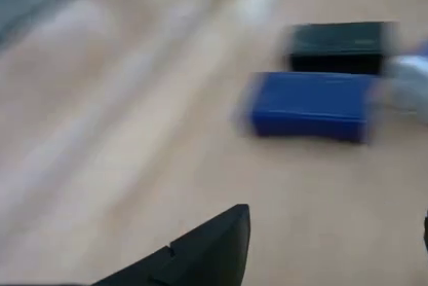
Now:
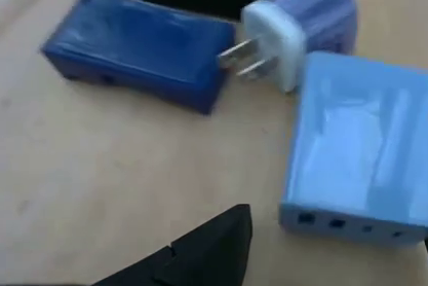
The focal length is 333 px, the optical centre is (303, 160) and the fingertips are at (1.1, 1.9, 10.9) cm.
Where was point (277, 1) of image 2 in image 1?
[424, 53]
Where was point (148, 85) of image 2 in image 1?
[321, 128]
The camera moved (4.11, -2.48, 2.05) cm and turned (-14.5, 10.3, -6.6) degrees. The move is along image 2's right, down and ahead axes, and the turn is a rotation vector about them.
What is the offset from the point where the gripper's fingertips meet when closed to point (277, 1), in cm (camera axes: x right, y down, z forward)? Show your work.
Same point in image 1: (424, 53)
Lens distortion: small
With the camera's turn undone = (424, 53) rotated by (14.5, -10.3, 6.6) degrees = (386, -28)
Disparity in x = 386 - 277 = 109 px
Pixels from centre = 386 - 303 = 83 px
Depth = (focal length * move right - pixels from centre * move ahead) / disparity = (333 * 4.11 - 83 * 2.05) / 109 = (1368.63 - 170.15) / 109 = 1198.48 / 109 = 11.0 cm
Right of the camera = (x - centre x) * depth / focal length = (277 - 303) * 11.0 / 333 = -0.9 cm
Down from the camera = (y - centre y) * depth / focal length = (1 - 160) * 11.0 / 333 = -5.3 cm
Offset = (right, down, depth) - fingertips = (-0.9, -5.3, 11.0) - (1.1, 1.9, 10.9) = (-2.0, -7.2, 0.1) cm
Between the fingers? no
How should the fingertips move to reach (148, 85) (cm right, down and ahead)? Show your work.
Same point in image 1: (321, 128)
Lens distortion: small
With the camera's turn undone = (321, 128) rotated by (14.5, -10.3, 6.6) degrees = (269, 37)
Disparity in x = 269 - 148 = 121 px
Pixels from centre = 269 - 303 = -34 px
Depth = (focal length * move right - pixels from centre * move ahead) / disparity = (333 * 4.11 - (-34) * 2.05) / 121 = (1368.63 - (-69.7)) / 121 = 1438.33 / 121 = 11.9 cm
Right of the camera = (x - centre x) * depth / focal length = (148 - 303) * 11.9 / 333 = -5.5 cm
Down from the camera = (y - centre y) * depth / focal length = (85 - 160) * 11.9 / 333 = -2.7 cm
Offset = (right, down, depth) - fingertips = (-5.5, -2.7, 11.9) - (1.1, 1.9, 10.9) = (-6.6, -4.6, 1.0) cm
Between the fingers? no
